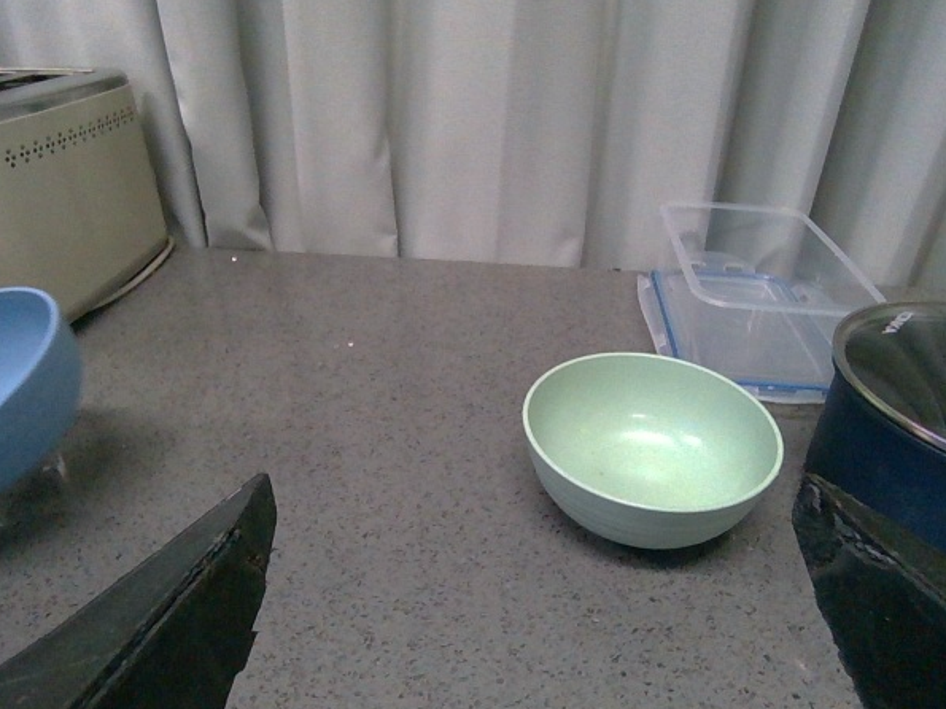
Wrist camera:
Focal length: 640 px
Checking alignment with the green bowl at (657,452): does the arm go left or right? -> right
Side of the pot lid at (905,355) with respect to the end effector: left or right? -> right
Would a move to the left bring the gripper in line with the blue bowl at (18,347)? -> yes
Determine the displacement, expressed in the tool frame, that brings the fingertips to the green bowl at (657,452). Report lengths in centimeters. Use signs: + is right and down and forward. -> [10.8, 18.4, 23.4]
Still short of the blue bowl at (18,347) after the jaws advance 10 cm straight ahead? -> yes
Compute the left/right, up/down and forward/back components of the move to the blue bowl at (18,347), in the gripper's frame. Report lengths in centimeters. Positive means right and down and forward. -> [-28.9, 12.5, 26.0]
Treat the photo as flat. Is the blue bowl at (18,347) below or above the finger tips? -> above
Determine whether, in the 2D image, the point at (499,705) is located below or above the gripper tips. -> below
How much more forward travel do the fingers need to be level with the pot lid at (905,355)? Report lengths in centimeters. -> 23.6
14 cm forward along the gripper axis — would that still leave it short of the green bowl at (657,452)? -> yes
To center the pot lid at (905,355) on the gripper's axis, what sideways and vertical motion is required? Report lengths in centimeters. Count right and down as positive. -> [24.2, 11.4]
